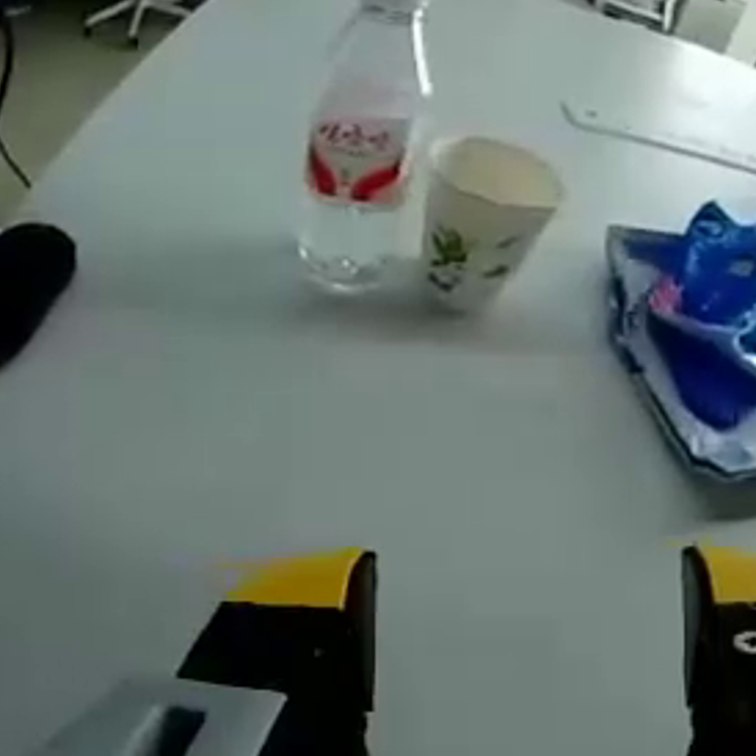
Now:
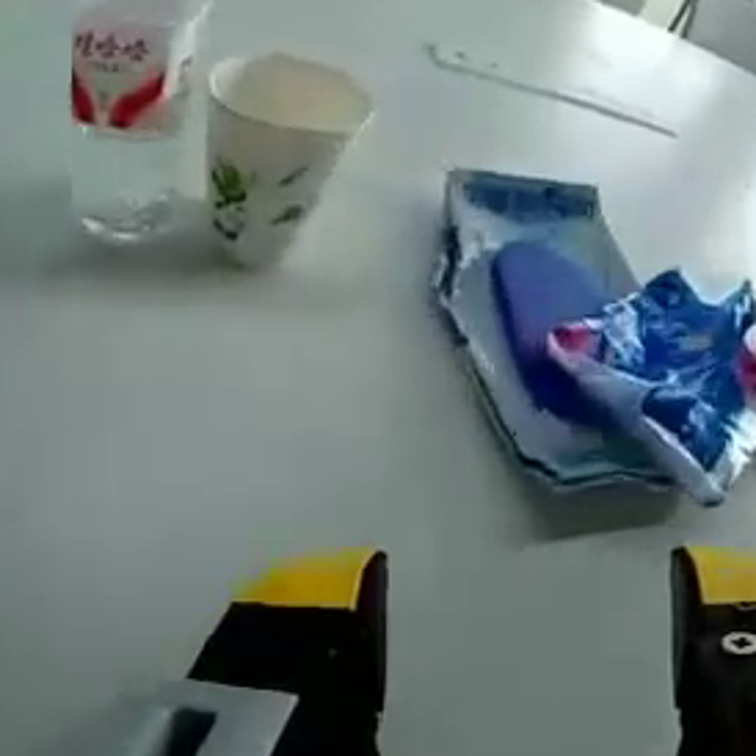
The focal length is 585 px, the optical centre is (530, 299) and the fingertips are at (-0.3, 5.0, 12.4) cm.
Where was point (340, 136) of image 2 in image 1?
[550, 210]
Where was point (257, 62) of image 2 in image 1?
[464, 145]
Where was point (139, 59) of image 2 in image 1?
[382, 147]
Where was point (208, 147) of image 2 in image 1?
[427, 215]
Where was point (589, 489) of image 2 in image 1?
[744, 481]
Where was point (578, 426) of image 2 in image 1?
[726, 428]
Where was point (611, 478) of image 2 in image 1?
out of view
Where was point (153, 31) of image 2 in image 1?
[395, 125]
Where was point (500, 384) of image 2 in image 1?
[670, 402]
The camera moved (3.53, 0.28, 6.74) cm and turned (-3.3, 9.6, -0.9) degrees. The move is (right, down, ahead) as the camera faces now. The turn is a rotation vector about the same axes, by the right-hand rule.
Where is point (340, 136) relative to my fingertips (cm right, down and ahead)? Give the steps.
Same point in image 1: (550, 210)
Lens distortion: too large to triangulate
Depth by eye: about 21.3 cm
Right of the camera: about -7.4 cm
Down from the camera: about -6.4 cm
Offset = (right, down, depth) - fingertips = (-7.4, -6.4, 21.3) - (-0.3, 5.0, 12.4) = (-7.1, -11.4, 8.9) cm
Between the fingers? no
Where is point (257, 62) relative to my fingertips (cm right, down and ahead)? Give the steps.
Same point in image 1: (464, 145)
Lens distortion: too large to triangulate
Depth by eye: about 22.6 cm
Right of the camera: about -12.2 cm
Down from the camera: about -10.6 cm
Offset = (right, down, depth) - fingertips = (-12.2, -10.6, 22.6) - (-0.3, 5.0, 12.4) = (-11.9, -15.6, 10.2) cm
Between the fingers? no
